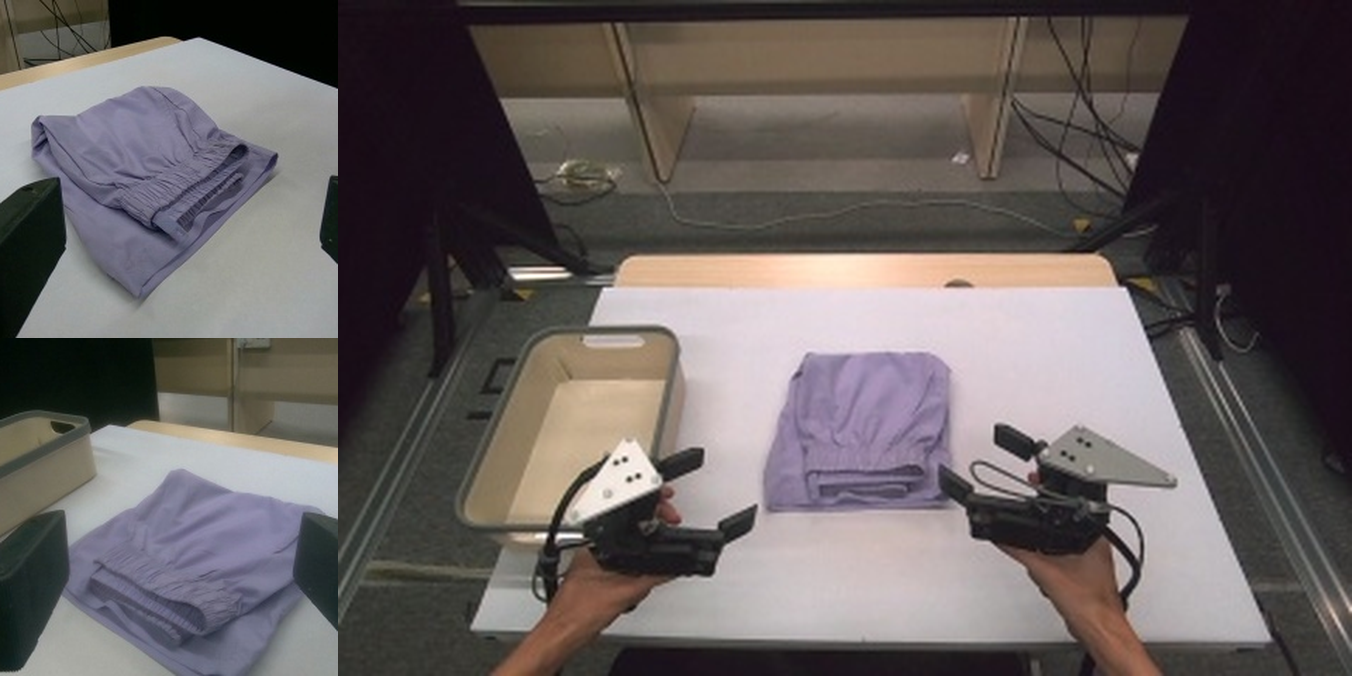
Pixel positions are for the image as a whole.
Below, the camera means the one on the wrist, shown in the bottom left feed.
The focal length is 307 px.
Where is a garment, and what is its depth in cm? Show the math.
Position in the image: (200, 549)
Endpoints: (75, 542), (295, 605)
Span in the image = √((295 - 75)² + (605 - 542)²) = 229 px
Actual span ≈ 22.2 cm
Depth = focal length · actual span / span in the image = 307 · 22.2 / 229 = 29.8 cm
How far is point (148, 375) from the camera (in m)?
1.431
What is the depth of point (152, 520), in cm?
34.6
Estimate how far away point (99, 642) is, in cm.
25.3
